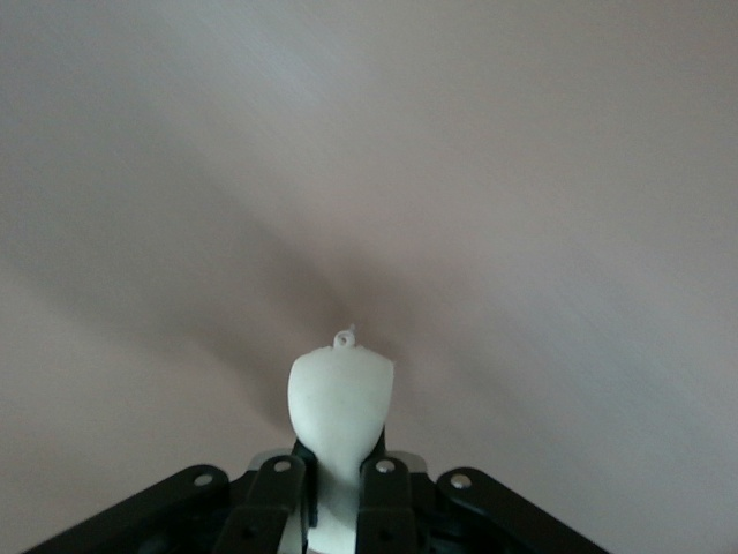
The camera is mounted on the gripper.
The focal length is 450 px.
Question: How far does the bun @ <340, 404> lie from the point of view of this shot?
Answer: 0.128 m

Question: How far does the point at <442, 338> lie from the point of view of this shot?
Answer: 0.179 m

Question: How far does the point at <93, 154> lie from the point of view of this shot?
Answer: 0.165 m

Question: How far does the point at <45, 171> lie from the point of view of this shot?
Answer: 0.167 m

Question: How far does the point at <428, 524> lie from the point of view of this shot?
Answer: 0.107 m

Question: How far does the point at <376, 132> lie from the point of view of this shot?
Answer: 0.163 m

